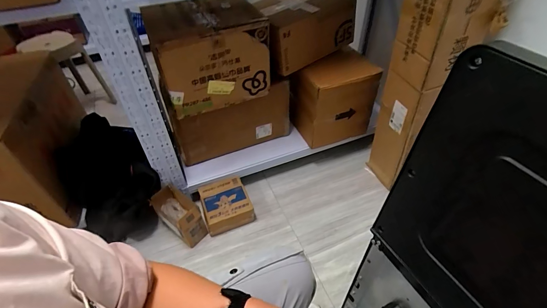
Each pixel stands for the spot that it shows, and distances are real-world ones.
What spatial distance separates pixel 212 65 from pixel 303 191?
0.73m

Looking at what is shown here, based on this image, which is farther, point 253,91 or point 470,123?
point 253,91

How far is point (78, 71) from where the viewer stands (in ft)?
7.84

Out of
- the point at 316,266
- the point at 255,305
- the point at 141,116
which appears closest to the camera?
the point at 255,305

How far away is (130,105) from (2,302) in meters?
0.91

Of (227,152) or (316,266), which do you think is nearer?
(316,266)

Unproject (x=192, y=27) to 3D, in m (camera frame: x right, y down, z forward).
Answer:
(-0.274, -0.429, 1.006)

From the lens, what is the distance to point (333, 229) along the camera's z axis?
130.9cm

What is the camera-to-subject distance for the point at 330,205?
1.39 m

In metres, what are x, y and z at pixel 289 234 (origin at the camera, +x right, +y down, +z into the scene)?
(0.072, 0.354, 1.300)

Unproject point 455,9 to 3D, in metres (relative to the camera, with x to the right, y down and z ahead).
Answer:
(0.523, -0.415, 0.851)

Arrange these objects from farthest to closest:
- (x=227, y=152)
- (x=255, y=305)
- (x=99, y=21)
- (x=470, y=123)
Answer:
(x=227, y=152), (x=99, y=21), (x=255, y=305), (x=470, y=123)

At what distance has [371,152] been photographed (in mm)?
1563

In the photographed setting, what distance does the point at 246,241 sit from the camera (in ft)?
4.25

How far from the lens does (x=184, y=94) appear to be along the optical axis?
1078 millimetres

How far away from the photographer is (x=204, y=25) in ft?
3.33

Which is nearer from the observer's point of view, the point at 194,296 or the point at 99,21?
the point at 194,296

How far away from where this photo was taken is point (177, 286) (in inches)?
14.43

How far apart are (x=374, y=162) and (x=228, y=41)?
0.97m

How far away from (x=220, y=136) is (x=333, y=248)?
0.73 meters

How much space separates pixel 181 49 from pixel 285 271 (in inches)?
31.43

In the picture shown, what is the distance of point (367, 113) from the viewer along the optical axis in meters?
1.42

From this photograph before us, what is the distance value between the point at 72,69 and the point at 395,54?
2.41 meters
